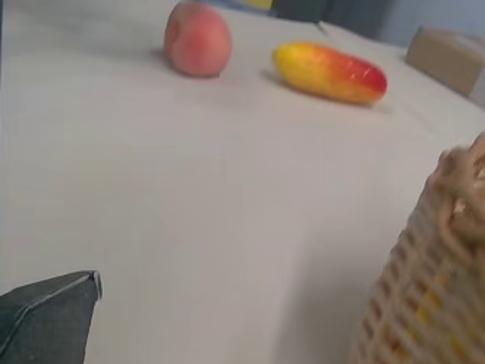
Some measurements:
Input: Range to the peach at pixel column 197, row 42?
(A) 26.2 cm
(B) 44.9 cm
Output: (B) 44.9 cm
Input: Not the length, the width: how wide is the peach at pixel column 197, row 42?
(A) 1.4 cm
(B) 5.2 cm
(C) 2.7 cm
Output: (B) 5.2 cm
